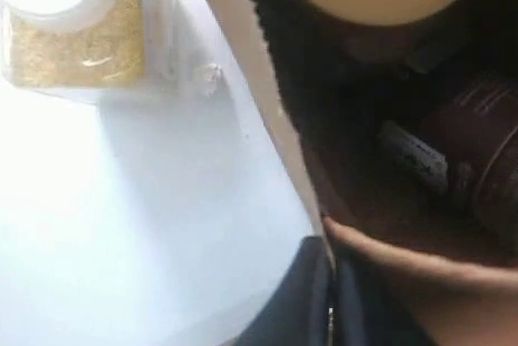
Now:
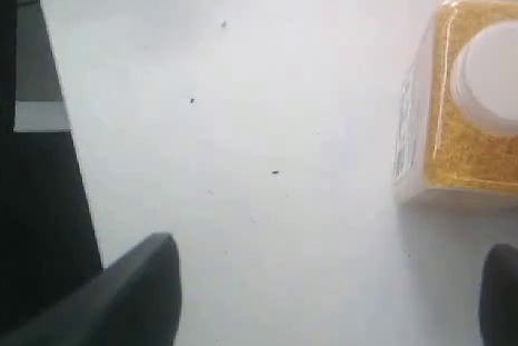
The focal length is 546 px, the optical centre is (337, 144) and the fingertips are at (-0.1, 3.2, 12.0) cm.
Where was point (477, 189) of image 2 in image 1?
[65, 88]
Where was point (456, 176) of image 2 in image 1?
[41, 75]
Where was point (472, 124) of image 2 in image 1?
[35, 25]
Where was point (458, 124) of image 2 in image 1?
[25, 28]
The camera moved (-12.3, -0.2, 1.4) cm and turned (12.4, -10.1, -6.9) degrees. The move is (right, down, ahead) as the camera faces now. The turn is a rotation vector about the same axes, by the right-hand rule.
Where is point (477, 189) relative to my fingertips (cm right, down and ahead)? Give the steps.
Same point in image 1: (65, 88)
Lens distortion: small
With the camera's turn undone = (65, 88) rotated by (-12.4, 10.1, 6.9) degrees = (178, 182)
Parallax in x = 178 - 477 = -299 px
Pixels from centre = 178 - 337 = -159 px
Depth = (focal length * move right - pixels from centre * move ahead) / parallax = (546 * (-12.3) - (-159) * 1.4) / (-299) = (-6715.8 - (-222.6)) / (-299) = -6493.2 / (-299) = 21.7 cm
Right of the camera = (x - centre x) * depth / focal length = (477 - 337) * 21.7 / 546 = 5.6 cm
Down from the camera = (y - centre y) * depth / focal length = (189 - 144) * 21.7 / 546 = 1.8 cm
Offset = (right, down, depth) - fingertips = (5.6, 1.8, 21.7) - (-0.1, 3.2, 12.0) = (5.7, -1.4, 9.7) cm
Would the fingertips close on that exact spot? no
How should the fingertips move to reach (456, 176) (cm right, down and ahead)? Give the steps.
Same point in image 1: (41, 75)
Lens distortion: small
With the camera's turn undone = (41, 75) rotated by (-12.4, 10.1, 6.9) degrees = (160, 168)
Parallax in x = 160 - 456 = -296 px
Pixels from centre = 160 - 337 = -177 px
Depth = (focal length * move right - pixels from centre * move ahead) / parallax = (546 * (-12.3) - (-177) * 1.4) / (-296) = (-6715.8 - (-247.8)) / (-296) = -6468 / (-296) = 21.9 cm
Right of the camera = (x - centre x) * depth / focal length = (456 - 337) * 21.9 / 546 = 4.8 cm
Down from the camera = (y - centre y) * depth / focal length = (176 - 144) * 21.9 / 546 = 1.3 cm
Offset = (right, down, depth) - fingertips = (4.8, 1.3, 21.9) - (-0.1, 3.2, 12.0) = (4.9, -1.9, 9.9) cm
Would the fingertips close on that exact spot? no
